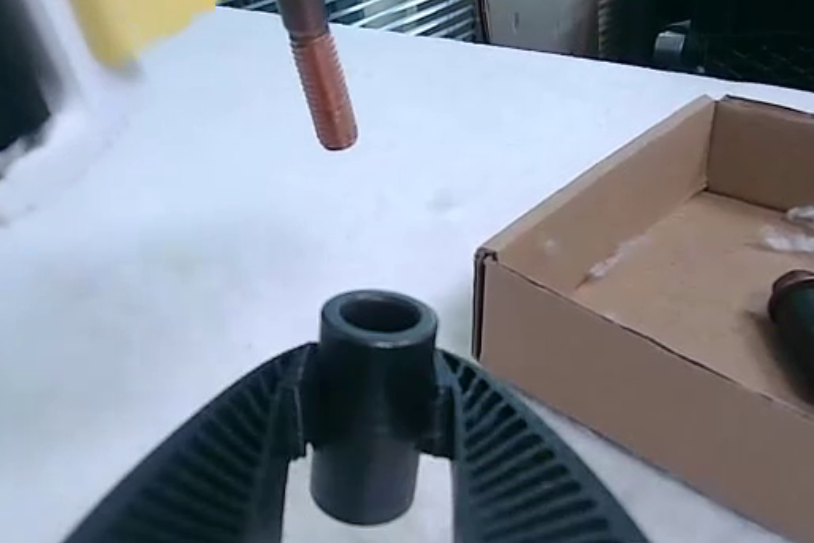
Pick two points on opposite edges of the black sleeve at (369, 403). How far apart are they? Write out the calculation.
Physical size ≈ 4.4 cm
Edges: (356, 524), (382, 290)
Size in pixels = √((382 − 356)² + (524 − 290)²) = 235 px
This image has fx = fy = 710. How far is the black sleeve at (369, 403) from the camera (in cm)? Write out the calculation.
Distance from the camera = focal length × physical size / size in pixels = 710 × 4.4 / 235 = 13.3 cm
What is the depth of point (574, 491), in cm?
9.4
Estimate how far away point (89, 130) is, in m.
0.104
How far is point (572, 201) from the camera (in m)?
0.220
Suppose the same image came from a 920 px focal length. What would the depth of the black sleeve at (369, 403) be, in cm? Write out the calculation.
Distance from the camera = focal length × physical size / size in pixels = 920 × 4.4 / 235 = 17.2 cm
